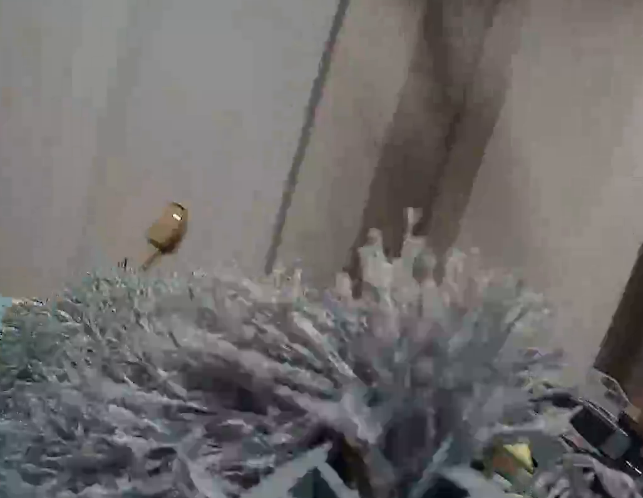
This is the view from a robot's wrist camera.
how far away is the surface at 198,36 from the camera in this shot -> About 155.5 cm.
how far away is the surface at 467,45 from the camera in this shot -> About 226.3 cm.
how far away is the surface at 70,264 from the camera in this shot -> About 175.8 cm.
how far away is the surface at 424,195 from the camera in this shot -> About 240.4 cm.
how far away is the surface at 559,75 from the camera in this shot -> About 231.2 cm.
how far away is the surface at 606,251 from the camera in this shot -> About 334.8 cm.
